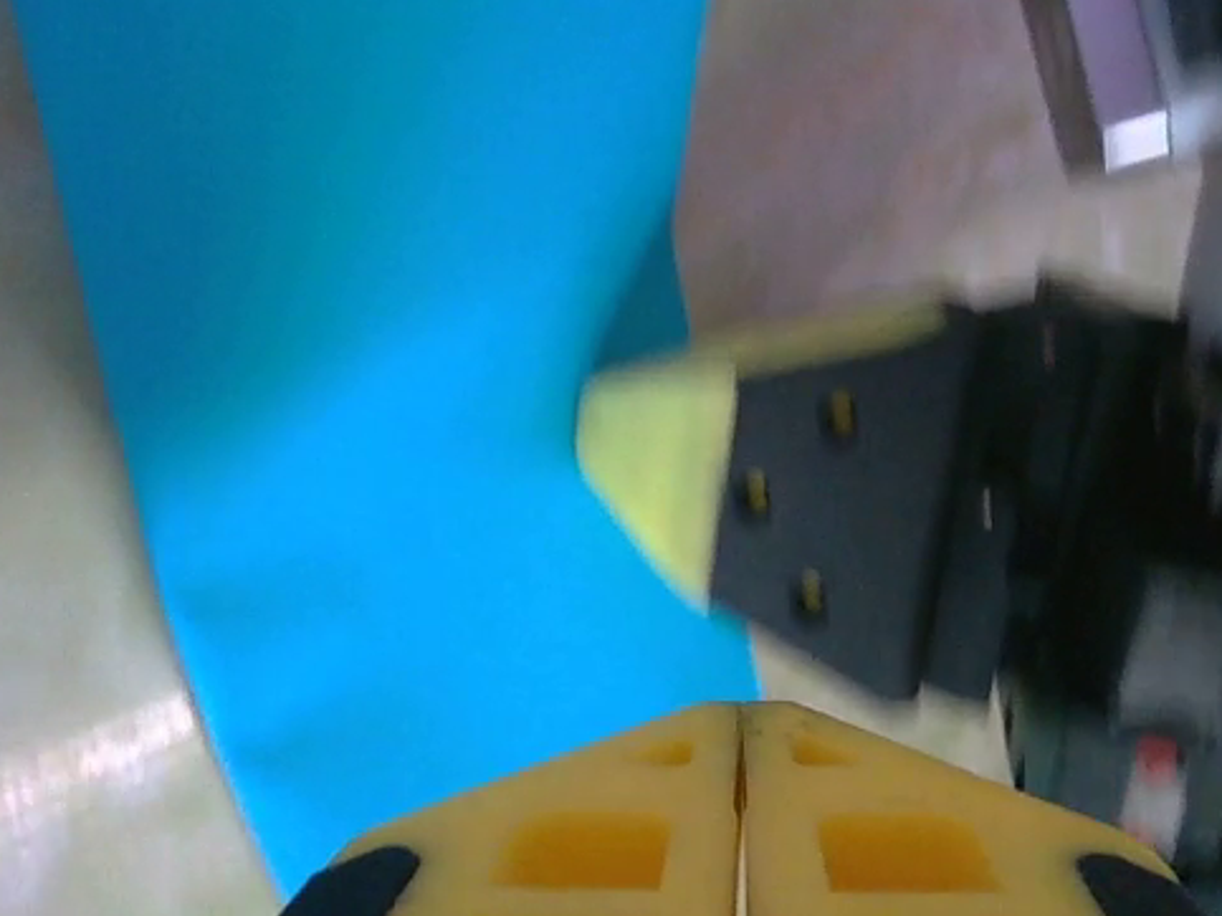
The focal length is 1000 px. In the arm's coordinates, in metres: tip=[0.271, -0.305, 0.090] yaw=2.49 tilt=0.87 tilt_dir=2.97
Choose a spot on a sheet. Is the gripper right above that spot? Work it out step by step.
Sheet: pixel (380, 229)
Going straight down, the gripper lands at: (370, 518)
Offset right in the picture ≈ 0.002 m
Offset up in the picture ≈ 0.043 m
Picture right, in the arm's axes = (cos(yaw), sin(yaw)) = (cos(2.49), sin(2.49)) = (-0.795, 0.606)
Picture up, in the arm's axes = (-sin(yaw), cos(yaw)) = (-0.606, -0.795)
Move = offset right * picture right + offset up * picture up = 0.002 * (-0.795, 0.606) + 0.043 * (-0.606, -0.795) = (-0.028, -0.033) m
Goal = tip + move = (0.271, -0.305) + (-0.028, -0.033) = (0.243, -0.338) m
Length of the move = sqrt((-0.028)^2 + (-0.033)^2) = 0.043 m
Lined up (within 0.02 m)? 0.043 >= 0.02, so no
